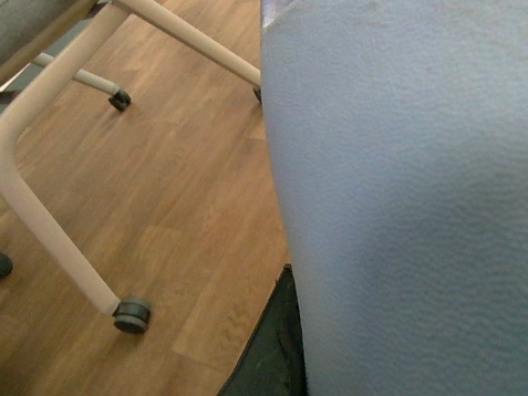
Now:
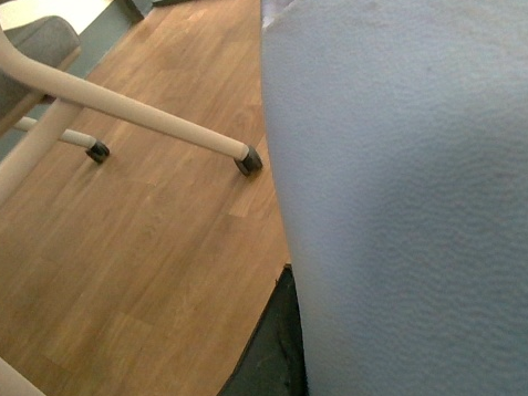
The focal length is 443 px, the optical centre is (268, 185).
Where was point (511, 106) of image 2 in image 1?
moved
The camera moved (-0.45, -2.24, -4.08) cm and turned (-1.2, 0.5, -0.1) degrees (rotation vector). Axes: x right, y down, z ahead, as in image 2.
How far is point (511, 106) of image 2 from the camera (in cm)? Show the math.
Same point in image 1: it moved, so can't triangulate
Depth: about 6.4 cm
